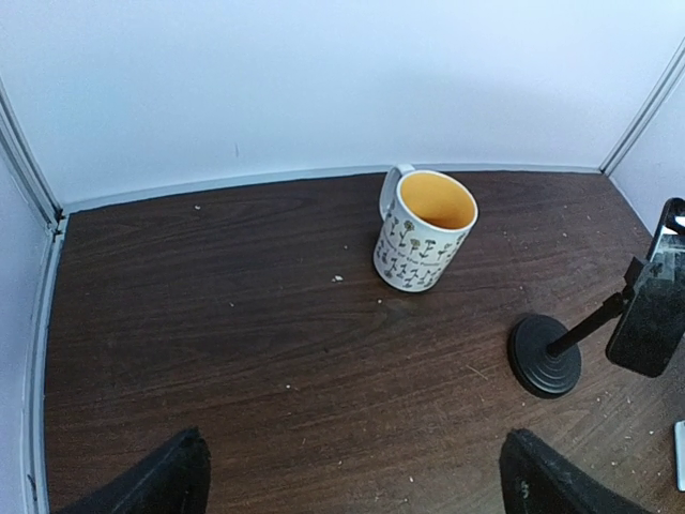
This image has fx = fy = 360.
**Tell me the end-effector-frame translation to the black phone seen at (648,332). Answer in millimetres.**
244 mm to the right, 56 mm down, 125 mm forward.

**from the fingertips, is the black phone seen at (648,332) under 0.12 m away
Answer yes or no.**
No.

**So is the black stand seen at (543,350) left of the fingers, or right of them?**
Right.

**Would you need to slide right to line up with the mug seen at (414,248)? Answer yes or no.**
Yes.

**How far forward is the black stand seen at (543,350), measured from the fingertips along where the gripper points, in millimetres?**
254 mm.

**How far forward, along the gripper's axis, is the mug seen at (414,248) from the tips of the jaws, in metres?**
0.274 m.

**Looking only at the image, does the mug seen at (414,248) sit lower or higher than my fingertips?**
Higher.

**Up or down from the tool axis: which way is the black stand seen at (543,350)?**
Down.

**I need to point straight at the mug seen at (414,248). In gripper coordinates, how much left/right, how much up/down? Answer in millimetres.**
60 mm to the right, 44 mm down.

